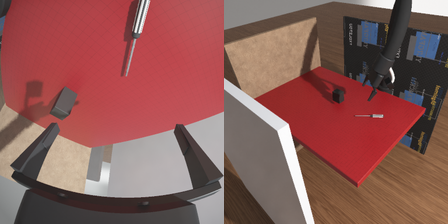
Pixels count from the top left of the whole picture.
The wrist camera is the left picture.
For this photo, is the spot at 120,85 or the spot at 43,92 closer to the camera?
the spot at 120,85

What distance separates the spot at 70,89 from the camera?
10.1 inches

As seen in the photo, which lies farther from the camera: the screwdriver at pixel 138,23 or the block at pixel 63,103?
the block

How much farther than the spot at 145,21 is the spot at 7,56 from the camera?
2.6 inches

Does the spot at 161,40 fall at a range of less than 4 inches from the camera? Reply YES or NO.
NO

